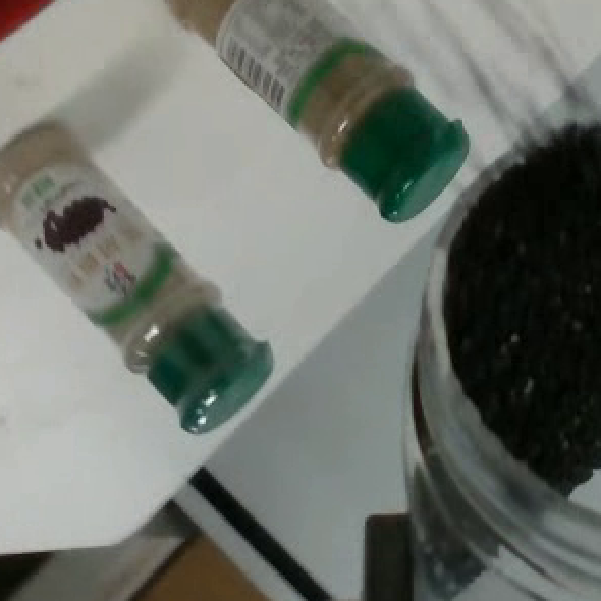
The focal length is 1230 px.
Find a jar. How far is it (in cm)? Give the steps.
Location: (41, 188)
Endpoints: (6, 146), (243, 406)
Size in the image = √((243 - 6)² + (406 - 146)²) = 352 px
Actual size ≈ 10.7 cm
Distance = focal length · actual size / size in the image = 1230 · 10.7 / 352 = 37.4 cm
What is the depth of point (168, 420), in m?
0.699
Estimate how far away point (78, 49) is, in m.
0.373
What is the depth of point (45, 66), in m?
0.367
